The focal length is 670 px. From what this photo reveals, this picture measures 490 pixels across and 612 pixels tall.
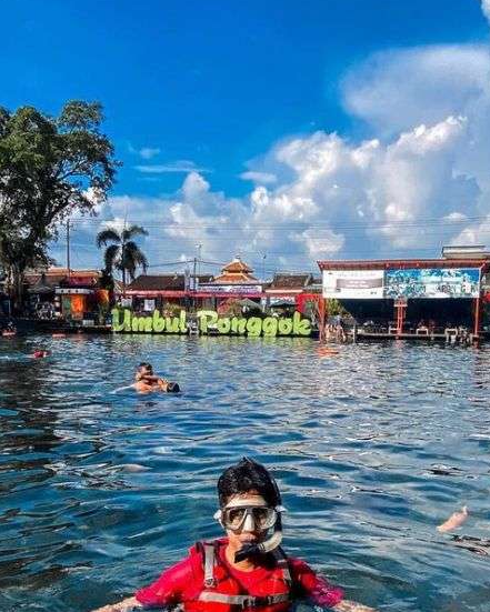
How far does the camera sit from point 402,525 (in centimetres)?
645

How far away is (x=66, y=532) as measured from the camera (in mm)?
6336

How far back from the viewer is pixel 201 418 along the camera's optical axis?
13232mm

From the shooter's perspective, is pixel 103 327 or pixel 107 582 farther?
pixel 103 327

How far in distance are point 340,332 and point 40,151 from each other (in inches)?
949

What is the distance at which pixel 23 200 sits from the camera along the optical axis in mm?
47641

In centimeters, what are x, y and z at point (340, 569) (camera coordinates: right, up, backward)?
(81, -224, -538)

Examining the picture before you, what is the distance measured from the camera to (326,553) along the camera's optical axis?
18.9 feet

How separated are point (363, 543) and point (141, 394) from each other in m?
11.2

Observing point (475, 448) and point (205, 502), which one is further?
point (475, 448)

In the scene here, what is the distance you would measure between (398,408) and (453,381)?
6975mm

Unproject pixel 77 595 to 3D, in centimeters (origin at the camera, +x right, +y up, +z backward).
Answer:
(-126, -220, -488)

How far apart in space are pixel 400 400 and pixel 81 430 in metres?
8.29

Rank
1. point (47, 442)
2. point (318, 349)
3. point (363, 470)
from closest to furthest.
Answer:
1. point (363, 470)
2. point (47, 442)
3. point (318, 349)

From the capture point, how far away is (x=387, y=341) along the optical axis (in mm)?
48957

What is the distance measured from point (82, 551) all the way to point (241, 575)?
270 centimetres

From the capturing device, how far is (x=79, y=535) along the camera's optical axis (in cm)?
626

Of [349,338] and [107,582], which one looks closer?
[107,582]

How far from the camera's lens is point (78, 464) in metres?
9.12

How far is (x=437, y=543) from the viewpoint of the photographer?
5.87 m

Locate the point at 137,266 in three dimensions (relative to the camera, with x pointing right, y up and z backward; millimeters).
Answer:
(-11258, 3835, -72777)

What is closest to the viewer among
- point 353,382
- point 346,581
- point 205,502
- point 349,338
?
point 346,581

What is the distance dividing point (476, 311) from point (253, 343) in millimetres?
16960
